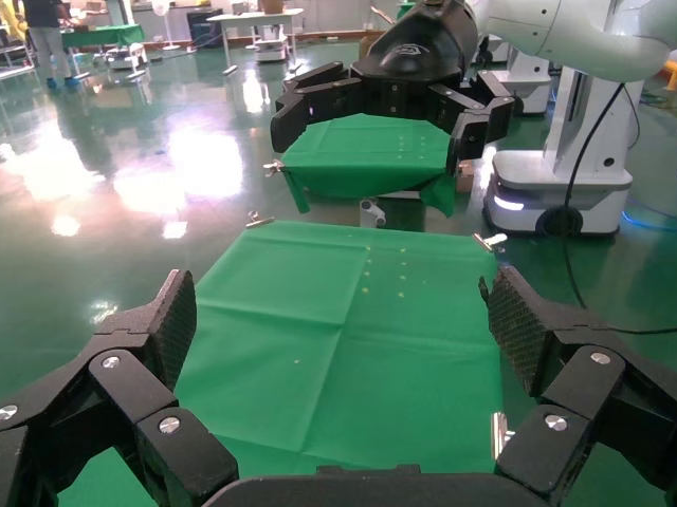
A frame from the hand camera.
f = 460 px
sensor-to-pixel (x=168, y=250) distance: 211 cm
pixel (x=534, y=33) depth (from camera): 51 cm
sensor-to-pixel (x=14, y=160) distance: 301 cm
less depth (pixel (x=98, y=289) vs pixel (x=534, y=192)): pixel (x=98, y=289)
